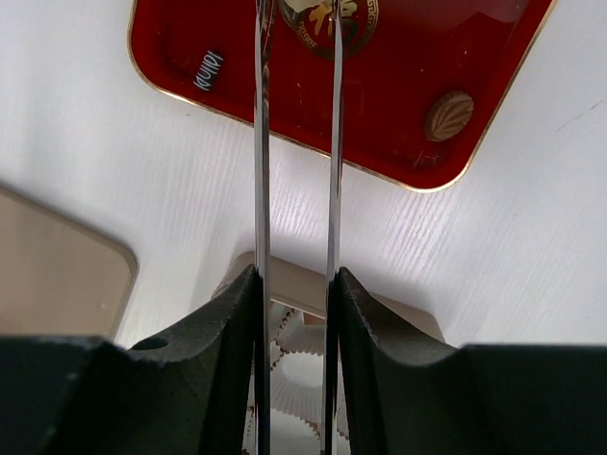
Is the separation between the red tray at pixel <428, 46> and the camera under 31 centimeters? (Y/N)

Y.

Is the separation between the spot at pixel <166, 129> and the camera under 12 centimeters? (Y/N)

N.

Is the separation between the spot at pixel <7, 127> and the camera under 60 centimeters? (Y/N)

Y.

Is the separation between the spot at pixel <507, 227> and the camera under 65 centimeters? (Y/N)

Y.

